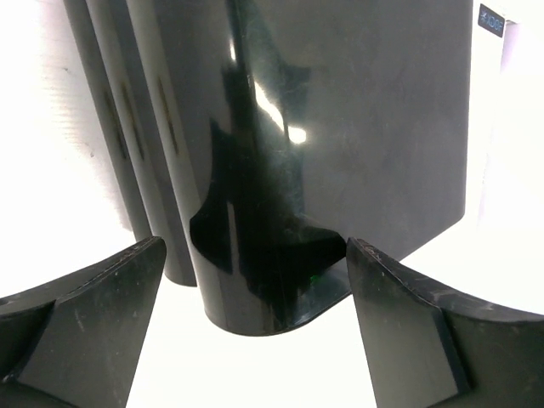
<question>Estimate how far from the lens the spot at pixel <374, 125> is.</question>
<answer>14.7 cm.</answer>
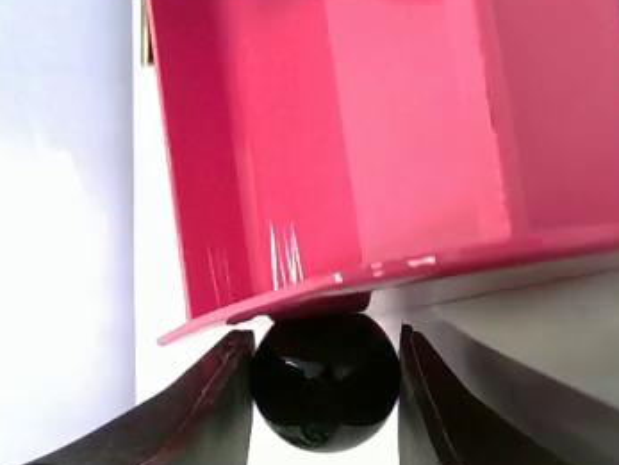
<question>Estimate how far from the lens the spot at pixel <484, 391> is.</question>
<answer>13.7 cm.</answer>
